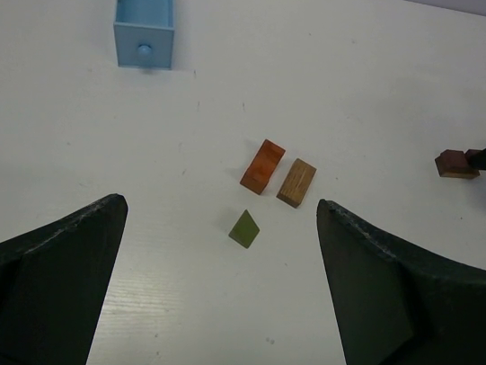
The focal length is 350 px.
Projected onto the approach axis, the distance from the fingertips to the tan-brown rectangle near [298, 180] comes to seven inches.
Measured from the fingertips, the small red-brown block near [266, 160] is twelve inches away.
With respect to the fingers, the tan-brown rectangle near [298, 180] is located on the right.
